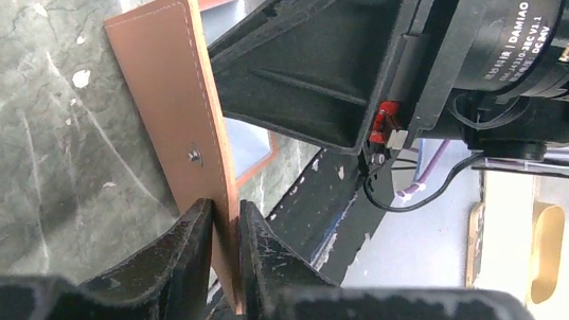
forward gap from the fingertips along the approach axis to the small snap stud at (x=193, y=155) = 1.2 cm
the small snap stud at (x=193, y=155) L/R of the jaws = left
